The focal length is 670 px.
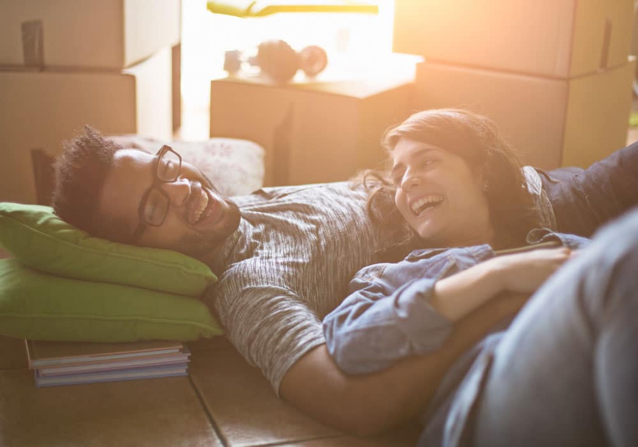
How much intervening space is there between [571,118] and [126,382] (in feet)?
4.93

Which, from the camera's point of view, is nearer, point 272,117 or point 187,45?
point 272,117

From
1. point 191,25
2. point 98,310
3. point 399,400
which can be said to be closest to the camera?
point 399,400

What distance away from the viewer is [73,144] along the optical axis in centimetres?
151

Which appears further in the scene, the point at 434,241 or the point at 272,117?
the point at 272,117

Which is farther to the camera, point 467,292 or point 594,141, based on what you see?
point 594,141

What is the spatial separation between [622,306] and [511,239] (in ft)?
2.53

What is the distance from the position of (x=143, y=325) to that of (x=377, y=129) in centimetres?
122

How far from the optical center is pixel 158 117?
8.57 feet

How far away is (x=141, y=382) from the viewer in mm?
1328

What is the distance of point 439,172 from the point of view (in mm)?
1413

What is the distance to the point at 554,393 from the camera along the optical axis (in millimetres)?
738

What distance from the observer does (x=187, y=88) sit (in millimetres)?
4020

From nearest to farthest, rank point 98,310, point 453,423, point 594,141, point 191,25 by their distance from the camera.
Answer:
point 453,423, point 98,310, point 594,141, point 191,25

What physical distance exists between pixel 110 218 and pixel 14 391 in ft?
1.27

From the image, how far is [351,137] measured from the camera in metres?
2.25

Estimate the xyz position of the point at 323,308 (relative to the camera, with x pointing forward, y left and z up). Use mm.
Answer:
(1411, -10, -179)

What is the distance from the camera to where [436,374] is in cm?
103

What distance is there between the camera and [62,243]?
1337 millimetres

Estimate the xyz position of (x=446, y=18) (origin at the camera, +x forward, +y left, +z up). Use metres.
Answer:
(2.23, -0.43, 0.68)

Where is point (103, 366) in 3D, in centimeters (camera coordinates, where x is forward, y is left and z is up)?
(132, 42, -28)

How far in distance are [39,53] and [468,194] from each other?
1579 mm

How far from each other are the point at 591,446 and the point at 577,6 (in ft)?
5.08
